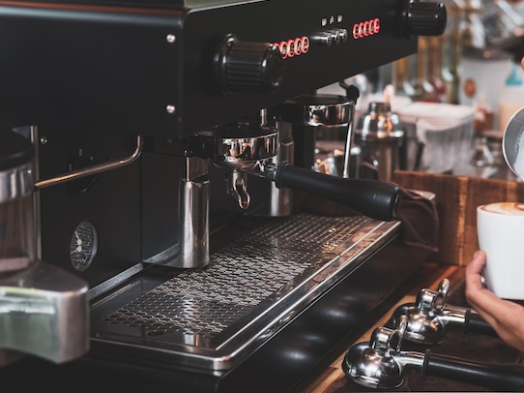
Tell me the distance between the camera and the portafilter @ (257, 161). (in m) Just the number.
1.74
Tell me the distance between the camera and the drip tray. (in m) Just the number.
1.79
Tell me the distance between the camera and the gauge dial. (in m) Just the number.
1.73
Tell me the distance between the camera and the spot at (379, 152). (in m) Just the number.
2.39
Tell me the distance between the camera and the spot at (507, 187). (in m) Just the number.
2.26
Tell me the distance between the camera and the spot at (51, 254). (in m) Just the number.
1.67
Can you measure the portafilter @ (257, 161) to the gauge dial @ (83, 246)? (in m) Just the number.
0.22
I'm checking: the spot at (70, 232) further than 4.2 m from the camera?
no
